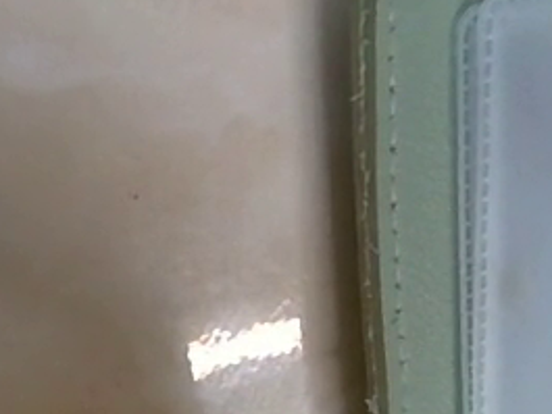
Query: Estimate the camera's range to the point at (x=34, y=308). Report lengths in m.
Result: 0.076 m
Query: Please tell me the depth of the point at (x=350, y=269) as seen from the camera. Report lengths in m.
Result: 0.095 m
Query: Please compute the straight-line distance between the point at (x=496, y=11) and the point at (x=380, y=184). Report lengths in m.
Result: 0.022 m
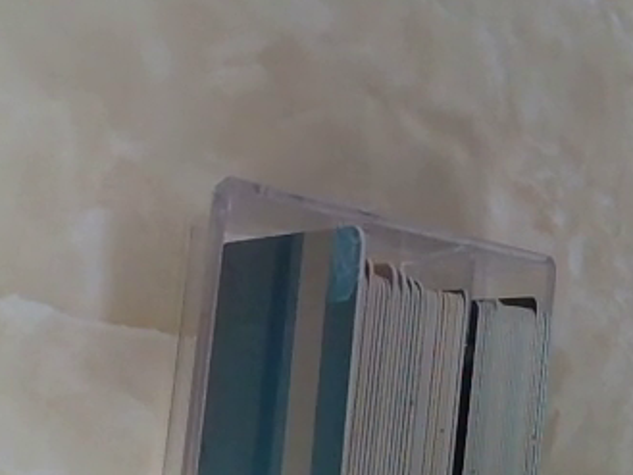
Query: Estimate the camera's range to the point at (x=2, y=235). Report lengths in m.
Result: 0.166 m
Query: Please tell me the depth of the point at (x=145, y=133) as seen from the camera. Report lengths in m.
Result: 0.183 m
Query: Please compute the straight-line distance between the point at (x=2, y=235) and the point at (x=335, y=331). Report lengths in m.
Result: 0.099 m
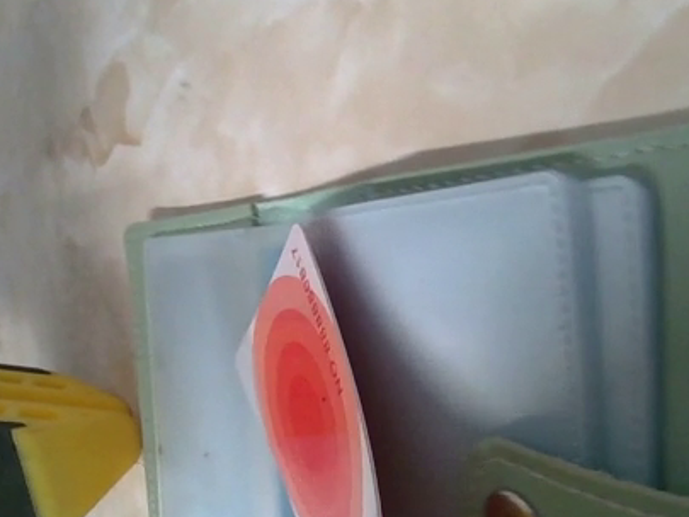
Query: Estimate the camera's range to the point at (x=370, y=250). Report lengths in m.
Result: 0.116 m
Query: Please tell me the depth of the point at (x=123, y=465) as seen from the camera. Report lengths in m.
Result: 0.201 m
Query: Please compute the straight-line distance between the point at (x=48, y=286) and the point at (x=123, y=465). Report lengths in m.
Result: 0.098 m
